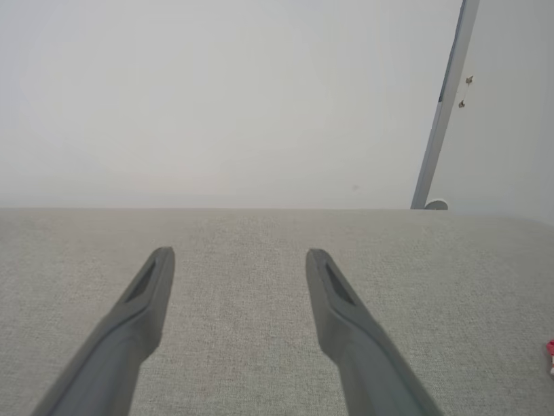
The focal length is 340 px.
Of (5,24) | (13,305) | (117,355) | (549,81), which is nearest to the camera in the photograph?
(117,355)

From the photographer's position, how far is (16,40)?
1.412ft

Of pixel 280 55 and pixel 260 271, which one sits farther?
pixel 280 55

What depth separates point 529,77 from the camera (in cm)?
54.2

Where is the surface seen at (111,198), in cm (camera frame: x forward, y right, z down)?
(57.6, -30.1, -1.7)

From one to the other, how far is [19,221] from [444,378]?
0.469 metres

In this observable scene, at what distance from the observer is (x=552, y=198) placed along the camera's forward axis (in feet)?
2.163

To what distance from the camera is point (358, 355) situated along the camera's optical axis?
0.254ft

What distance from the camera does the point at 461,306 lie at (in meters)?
0.291

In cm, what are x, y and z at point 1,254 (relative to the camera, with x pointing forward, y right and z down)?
(31.9, -29.2, 5.0)

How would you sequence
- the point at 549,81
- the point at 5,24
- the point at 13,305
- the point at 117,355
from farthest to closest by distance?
the point at 549,81
the point at 5,24
the point at 13,305
the point at 117,355

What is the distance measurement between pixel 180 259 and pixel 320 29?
1.198 feet

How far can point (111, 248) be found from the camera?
1.094ft

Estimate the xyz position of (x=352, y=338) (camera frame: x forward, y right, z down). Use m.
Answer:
(0.081, 0.017, 0.030)

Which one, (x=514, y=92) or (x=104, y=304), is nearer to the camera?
(x=104, y=304)

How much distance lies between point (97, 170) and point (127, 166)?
2.14 inches

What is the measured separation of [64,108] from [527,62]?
714 millimetres

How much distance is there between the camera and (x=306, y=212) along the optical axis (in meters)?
0.415

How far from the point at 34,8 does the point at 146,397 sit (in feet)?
1.692

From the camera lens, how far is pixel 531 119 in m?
0.578

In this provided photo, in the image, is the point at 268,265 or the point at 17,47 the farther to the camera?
the point at 17,47

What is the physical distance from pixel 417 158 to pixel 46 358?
568mm

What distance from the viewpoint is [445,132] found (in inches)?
22.62
